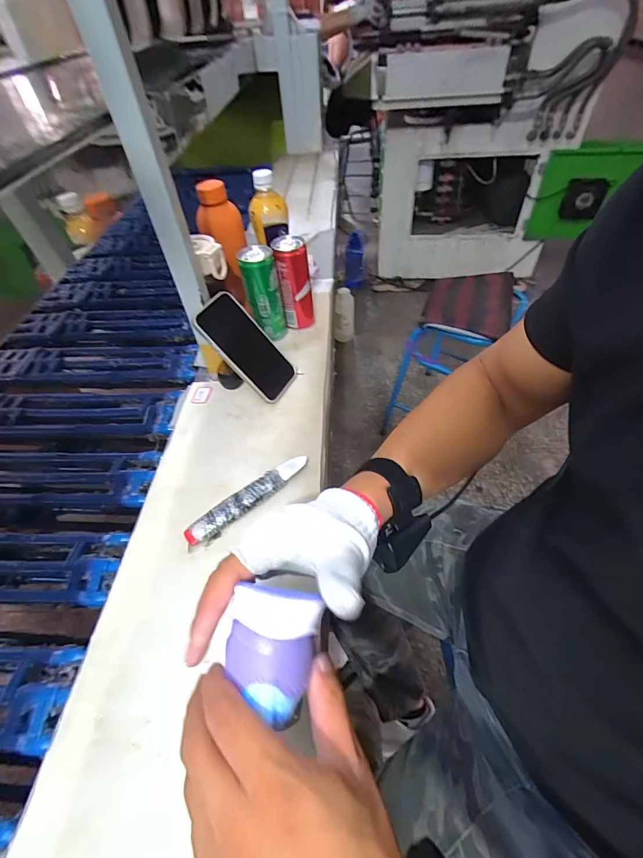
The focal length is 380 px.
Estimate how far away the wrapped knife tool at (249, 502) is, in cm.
46.0
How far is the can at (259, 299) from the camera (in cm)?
62.3
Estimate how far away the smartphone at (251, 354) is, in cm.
55.7
